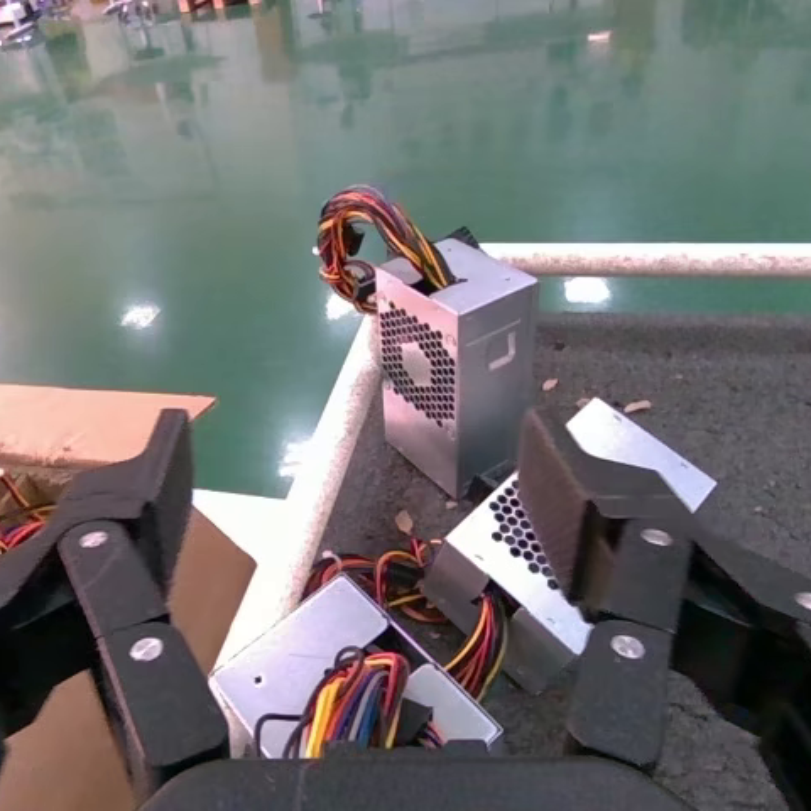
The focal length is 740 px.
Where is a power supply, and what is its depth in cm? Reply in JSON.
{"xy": [453, 330], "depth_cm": 45.4}
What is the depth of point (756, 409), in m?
0.56
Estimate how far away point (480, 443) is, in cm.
51.7
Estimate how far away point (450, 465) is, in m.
0.52
